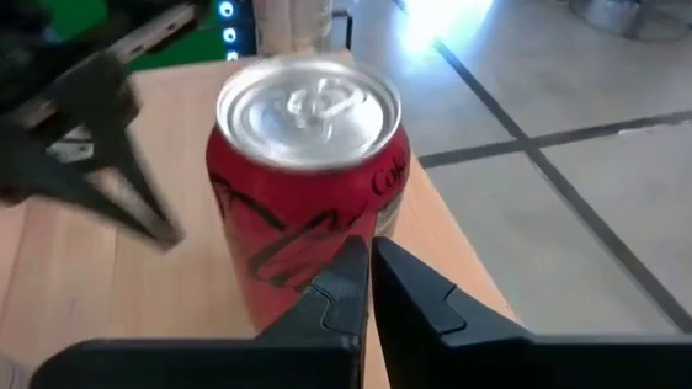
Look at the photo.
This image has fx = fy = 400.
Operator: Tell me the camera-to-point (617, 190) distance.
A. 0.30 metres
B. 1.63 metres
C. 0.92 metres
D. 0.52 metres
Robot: B.
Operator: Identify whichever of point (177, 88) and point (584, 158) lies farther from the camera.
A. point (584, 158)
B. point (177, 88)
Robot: A.
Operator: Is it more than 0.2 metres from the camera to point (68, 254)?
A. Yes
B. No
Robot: A.
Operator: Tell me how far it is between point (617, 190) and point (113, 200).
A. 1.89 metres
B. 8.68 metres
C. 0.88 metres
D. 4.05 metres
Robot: A.
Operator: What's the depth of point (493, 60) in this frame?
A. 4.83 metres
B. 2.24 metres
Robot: B.
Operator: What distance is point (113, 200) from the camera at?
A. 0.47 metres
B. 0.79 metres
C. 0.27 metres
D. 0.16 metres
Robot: D.
